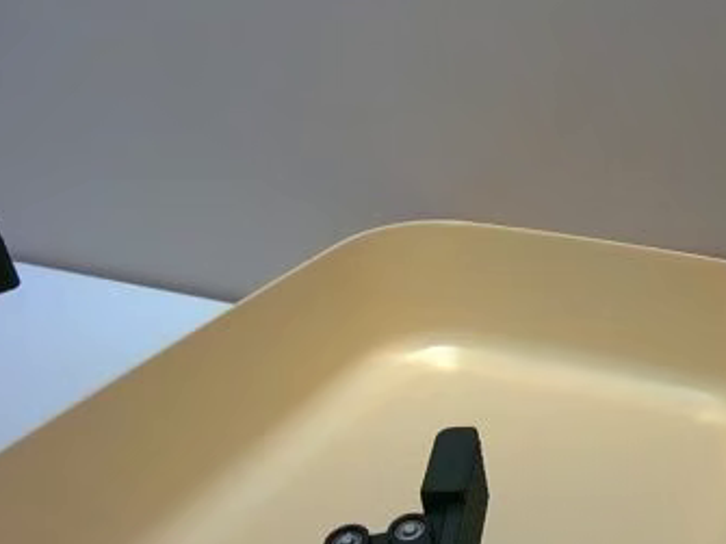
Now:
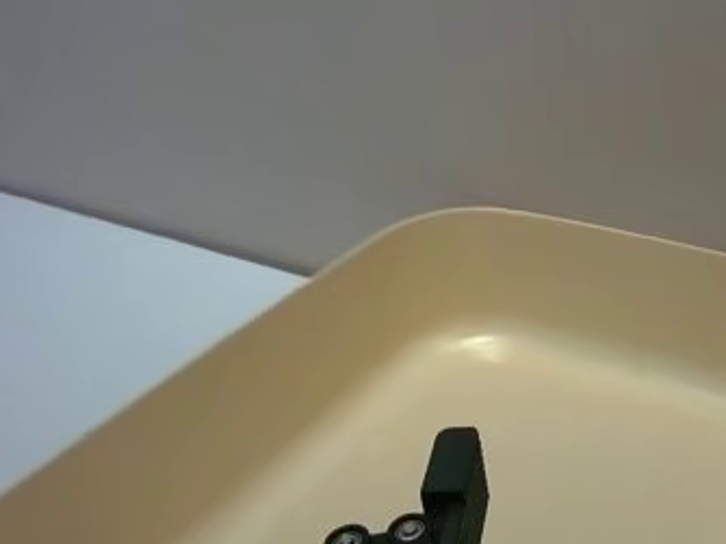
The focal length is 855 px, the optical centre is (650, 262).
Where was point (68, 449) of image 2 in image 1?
[41, 430]
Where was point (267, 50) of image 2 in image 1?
[219, 72]
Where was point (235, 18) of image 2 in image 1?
[186, 40]
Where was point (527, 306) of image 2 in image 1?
[482, 315]
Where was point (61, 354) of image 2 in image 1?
out of view
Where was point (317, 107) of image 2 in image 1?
[268, 127]
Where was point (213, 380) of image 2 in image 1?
[182, 373]
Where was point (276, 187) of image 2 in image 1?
[213, 212]
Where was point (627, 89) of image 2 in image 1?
[587, 100]
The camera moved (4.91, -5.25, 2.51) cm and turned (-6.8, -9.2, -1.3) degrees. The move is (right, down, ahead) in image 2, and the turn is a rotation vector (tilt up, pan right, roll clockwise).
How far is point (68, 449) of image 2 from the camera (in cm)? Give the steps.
Match in image 1: (41, 430)
Lens distortion: too large to triangulate
Depth by eye: about 31.6 cm
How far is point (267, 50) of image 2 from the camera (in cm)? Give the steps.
Match in image 1: (219, 72)
Lens distortion: small
With the camera's turn undone = (219, 72) rotated by (6.8, 9.2, 1.3) degrees = (374, -30)
Parallax in x = 374 - 267 = 107 px
Pixels from centre = 374 - 650 = -276 px
Depth = (focal length * move right - pixels from centre * move ahead) / parallax = (855 * 4.91 - (-276) * 2.51) / 107 = (4198.05 - (-692.76)) / 107 = 4890.81 / 107 = 45.7 cm
